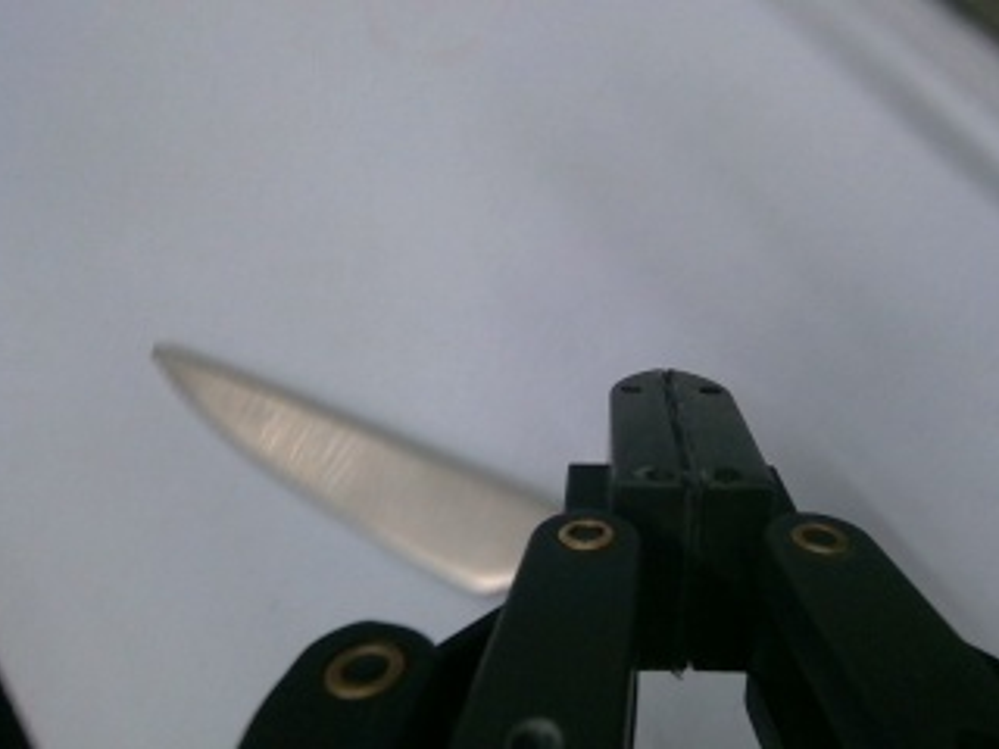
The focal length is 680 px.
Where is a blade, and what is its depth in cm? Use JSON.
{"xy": [344, 469], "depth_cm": 14.7}
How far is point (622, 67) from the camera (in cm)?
17.2
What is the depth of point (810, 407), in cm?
14.4
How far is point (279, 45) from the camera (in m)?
0.183
